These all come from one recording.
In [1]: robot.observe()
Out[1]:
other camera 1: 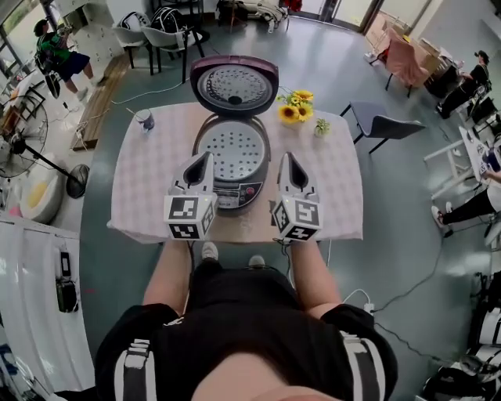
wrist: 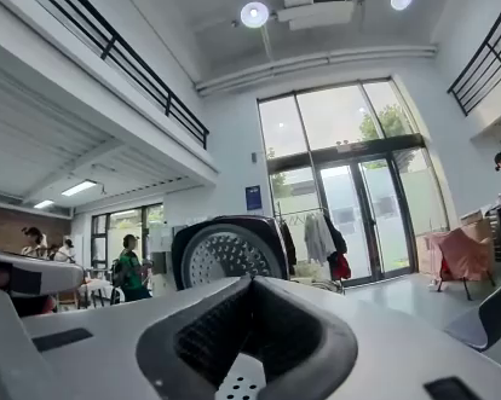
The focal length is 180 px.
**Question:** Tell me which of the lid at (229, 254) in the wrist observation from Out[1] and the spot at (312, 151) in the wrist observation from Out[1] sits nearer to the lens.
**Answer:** the lid at (229, 254) in the wrist observation from Out[1]

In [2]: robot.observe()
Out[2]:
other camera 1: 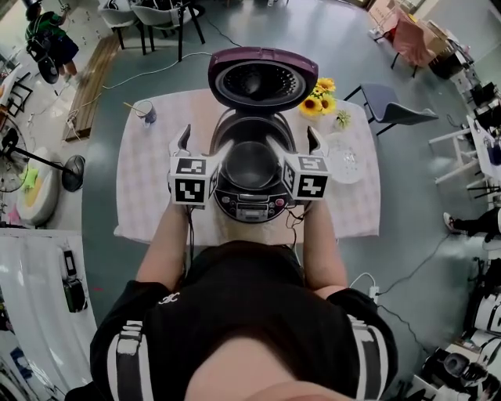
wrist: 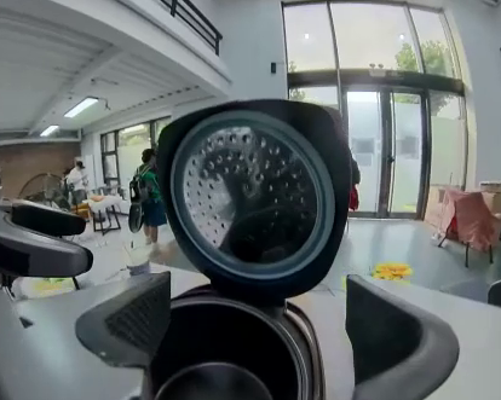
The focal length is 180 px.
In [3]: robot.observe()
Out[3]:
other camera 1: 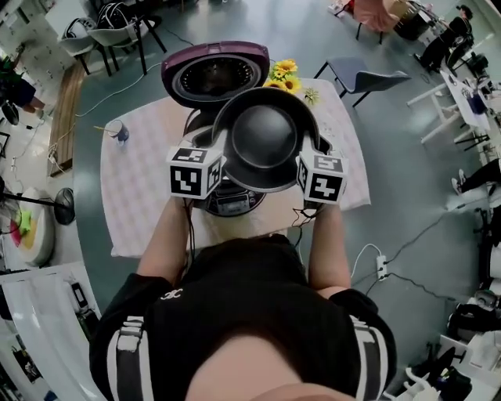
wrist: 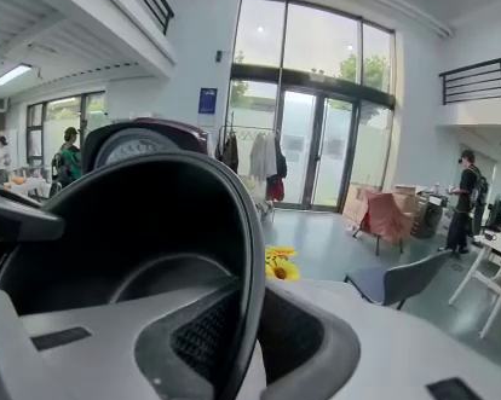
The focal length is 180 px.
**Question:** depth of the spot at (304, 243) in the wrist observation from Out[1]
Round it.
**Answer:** 3.2 m

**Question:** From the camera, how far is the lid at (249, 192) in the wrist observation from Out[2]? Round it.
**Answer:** 0.2 m

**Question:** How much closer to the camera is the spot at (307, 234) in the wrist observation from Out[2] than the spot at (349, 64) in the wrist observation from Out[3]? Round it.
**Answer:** 2.6 m

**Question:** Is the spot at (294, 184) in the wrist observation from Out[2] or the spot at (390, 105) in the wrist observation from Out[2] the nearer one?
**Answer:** the spot at (294, 184) in the wrist observation from Out[2]

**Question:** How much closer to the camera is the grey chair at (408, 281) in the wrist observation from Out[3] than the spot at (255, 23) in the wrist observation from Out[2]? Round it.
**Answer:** 1.9 m

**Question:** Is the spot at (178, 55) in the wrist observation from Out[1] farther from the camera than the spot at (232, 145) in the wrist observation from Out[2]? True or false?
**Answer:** true

